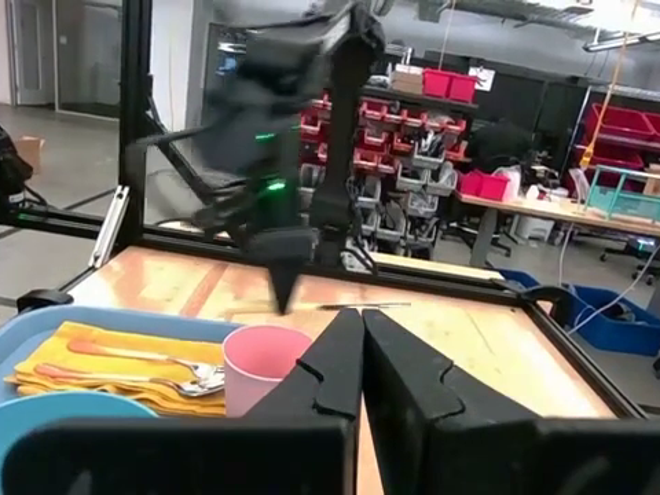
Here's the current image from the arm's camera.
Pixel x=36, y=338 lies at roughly 0.47m from the camera.
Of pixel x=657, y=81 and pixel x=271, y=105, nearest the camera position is pixel x=271, y=105.
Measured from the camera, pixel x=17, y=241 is 2.48m away.
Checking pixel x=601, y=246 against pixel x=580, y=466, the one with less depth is pixel x=580, y=466.
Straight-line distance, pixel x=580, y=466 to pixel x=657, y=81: 5.68m.
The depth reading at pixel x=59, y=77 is 4.88m.
